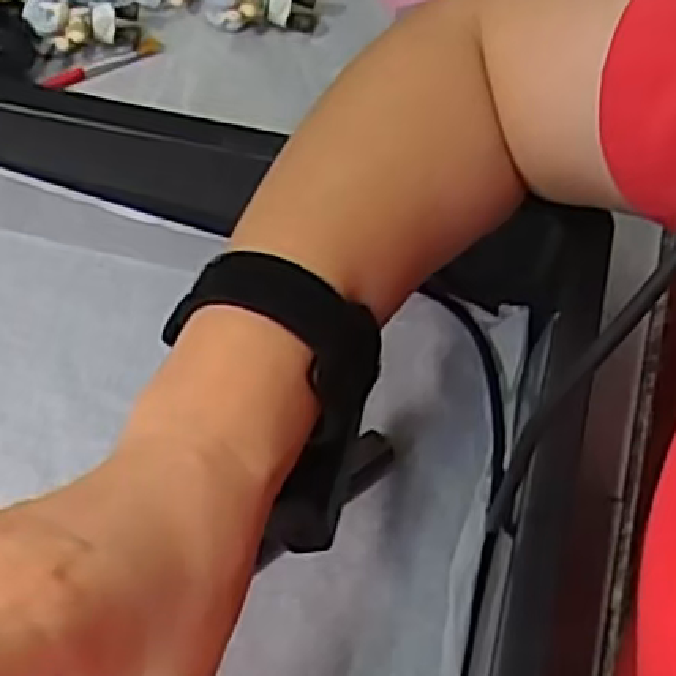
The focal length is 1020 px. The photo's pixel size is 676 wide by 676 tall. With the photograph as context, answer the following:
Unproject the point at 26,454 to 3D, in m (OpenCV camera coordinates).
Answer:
(-0.132, 0.049, 0.435)

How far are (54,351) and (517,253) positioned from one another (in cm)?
21.0

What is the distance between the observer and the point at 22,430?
17.32 inches

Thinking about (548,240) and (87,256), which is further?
(87,256)

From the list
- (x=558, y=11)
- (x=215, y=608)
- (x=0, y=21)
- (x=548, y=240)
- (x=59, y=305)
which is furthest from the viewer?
(x=0, y=21)

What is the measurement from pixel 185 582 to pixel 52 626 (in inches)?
1.52

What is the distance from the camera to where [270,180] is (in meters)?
0.340

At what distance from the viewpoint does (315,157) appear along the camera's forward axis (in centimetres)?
33.2

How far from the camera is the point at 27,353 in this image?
1.510 ft

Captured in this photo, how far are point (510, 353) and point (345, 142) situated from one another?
13.8cm

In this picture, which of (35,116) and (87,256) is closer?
(35,116)

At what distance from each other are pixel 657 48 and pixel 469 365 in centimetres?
19.4

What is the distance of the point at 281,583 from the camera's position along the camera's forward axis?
0.402 meters

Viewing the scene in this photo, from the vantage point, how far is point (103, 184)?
450mm

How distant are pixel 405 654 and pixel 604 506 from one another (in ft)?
0.342

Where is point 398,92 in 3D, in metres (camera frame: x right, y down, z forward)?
(0.020, -0.081, 0.329)

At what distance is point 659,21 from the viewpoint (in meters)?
0.287

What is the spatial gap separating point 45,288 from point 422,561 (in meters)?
0.215

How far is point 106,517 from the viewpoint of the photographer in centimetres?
25.4

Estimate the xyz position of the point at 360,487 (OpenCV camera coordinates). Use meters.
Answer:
(0.009, 0.061, 0.422)

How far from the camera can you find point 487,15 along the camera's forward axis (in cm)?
34.0

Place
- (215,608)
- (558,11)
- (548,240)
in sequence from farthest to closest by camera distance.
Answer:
(548,240), (558,11), (215,608)

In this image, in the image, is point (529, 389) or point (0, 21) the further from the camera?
point (0, 21)
